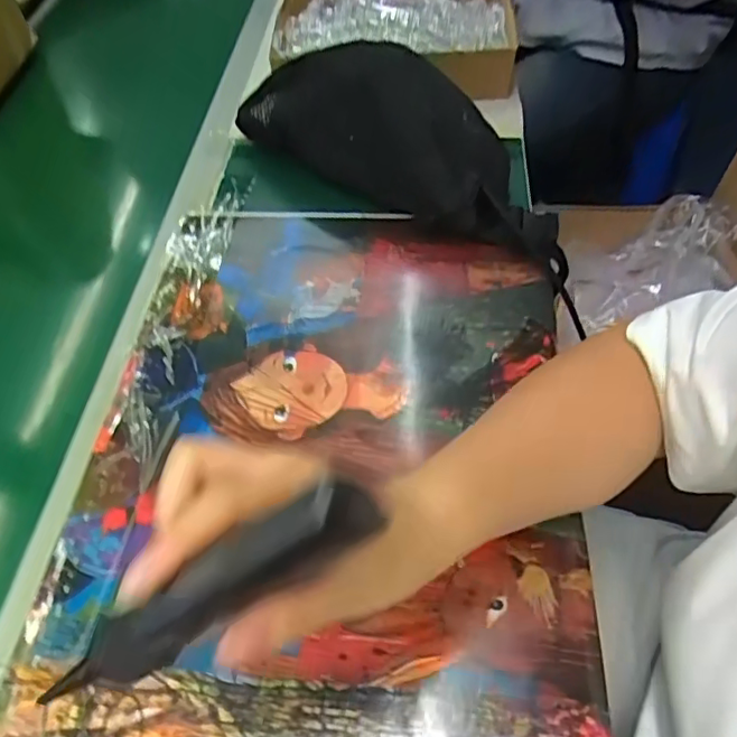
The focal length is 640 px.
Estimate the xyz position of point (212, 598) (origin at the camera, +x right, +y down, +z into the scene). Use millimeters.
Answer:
(-52, 76, 211)

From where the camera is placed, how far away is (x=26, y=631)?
1.218 feet

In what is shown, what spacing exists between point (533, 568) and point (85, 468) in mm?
303

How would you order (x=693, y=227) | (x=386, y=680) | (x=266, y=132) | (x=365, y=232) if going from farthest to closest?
(x=693, y=227)
(x=266, y=132)
(x=365, y=232)
(x=386, y=680)

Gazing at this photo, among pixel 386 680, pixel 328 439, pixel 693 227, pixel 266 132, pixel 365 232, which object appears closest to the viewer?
pixel 386 680

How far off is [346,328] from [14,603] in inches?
11.24

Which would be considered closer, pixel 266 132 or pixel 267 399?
pixel 267 399

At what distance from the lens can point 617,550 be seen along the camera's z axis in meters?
0.518

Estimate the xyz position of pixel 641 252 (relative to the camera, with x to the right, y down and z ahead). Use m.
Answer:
(0.347, -0.147, 0.809)

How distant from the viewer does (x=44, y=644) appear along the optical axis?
1.198ft

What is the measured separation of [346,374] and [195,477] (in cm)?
22.8

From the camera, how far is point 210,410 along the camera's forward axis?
45.7cm

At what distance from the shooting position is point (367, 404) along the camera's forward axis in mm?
451

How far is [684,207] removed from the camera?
846 millimetres

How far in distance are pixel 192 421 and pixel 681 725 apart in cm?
34.1

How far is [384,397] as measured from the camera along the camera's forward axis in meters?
0.454

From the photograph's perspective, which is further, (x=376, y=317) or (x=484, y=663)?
(x=376, y=317)

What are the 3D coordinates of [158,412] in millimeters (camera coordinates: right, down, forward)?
(-152, 32, 462)

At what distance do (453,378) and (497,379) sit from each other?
3.2 centimetres

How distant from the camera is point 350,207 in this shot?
23.17 inches

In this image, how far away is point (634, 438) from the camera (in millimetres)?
356

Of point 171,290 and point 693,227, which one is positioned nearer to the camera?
point 171,290

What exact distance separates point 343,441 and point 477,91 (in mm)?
527
